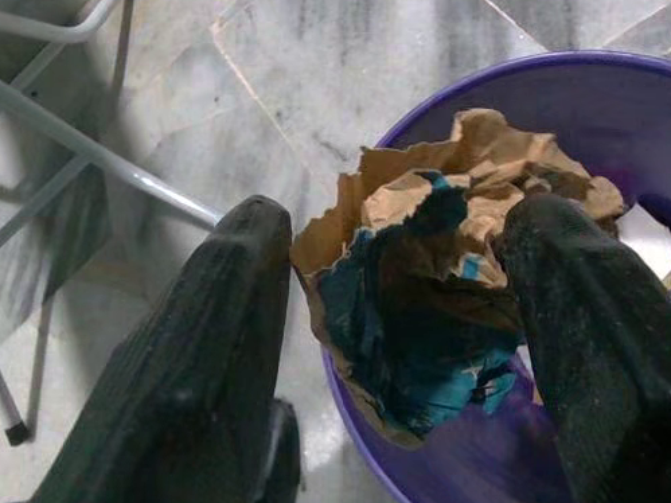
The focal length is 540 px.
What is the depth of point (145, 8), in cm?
97.2
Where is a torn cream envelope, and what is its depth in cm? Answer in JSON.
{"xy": [500, 162], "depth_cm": 11.5}
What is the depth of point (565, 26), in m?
0.652
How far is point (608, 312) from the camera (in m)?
0.064
